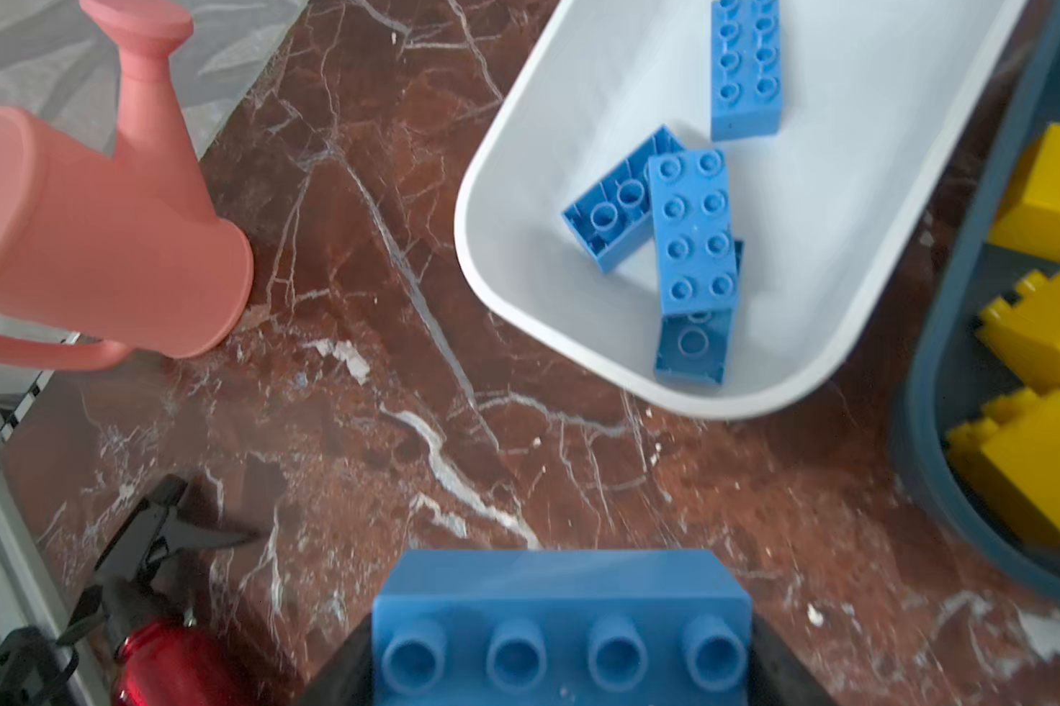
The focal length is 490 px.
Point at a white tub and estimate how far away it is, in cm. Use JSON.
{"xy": [855, 168], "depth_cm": 22.6}
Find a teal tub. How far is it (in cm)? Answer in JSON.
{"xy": [914, 384], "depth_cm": 14.7}
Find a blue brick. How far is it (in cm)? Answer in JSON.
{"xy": [560, 661], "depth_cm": 7.9}
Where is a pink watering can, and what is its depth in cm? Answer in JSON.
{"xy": [106, 242], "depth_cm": 25.2}
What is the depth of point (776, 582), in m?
0.204
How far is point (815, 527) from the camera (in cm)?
20.4
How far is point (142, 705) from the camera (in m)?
0.231
